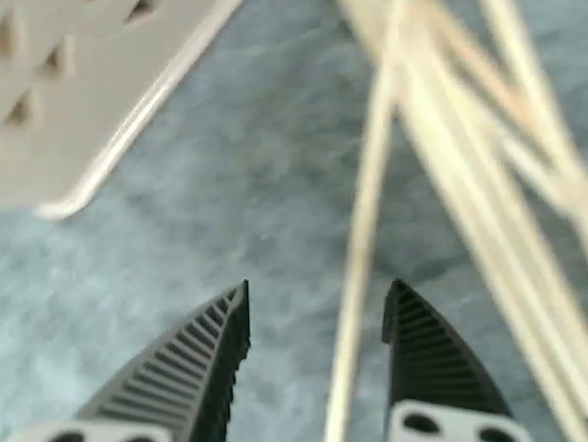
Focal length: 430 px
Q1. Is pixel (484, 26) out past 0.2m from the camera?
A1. No

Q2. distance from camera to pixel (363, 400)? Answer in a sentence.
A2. In camera coordinates, pixel (363, 400) has a depth of 0.150m.

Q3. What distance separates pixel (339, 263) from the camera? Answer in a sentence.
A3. The picture puts pixel (339, 263) at a depth of 0.147m.

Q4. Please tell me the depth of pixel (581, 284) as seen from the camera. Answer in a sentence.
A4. In this image, the depth of pixel (581, 284) is roughly 0.133m.

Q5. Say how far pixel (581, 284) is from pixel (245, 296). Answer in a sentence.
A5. A straight line from pixel (581, 284) to pixel (245, 296) would be 0.103m long.

